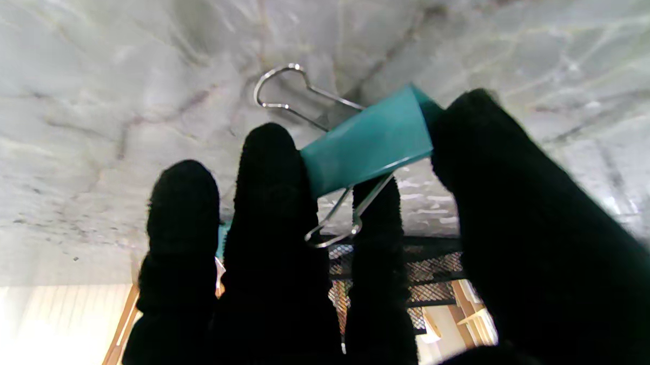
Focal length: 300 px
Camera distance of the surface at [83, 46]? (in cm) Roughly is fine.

7 centimeters

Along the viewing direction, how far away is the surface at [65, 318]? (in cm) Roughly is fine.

41 centimeters

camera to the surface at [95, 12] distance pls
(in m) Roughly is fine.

0.06 meters

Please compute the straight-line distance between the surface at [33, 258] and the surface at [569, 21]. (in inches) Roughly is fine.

16 inches

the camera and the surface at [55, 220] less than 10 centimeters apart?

Nope

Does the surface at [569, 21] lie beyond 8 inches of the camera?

Nope

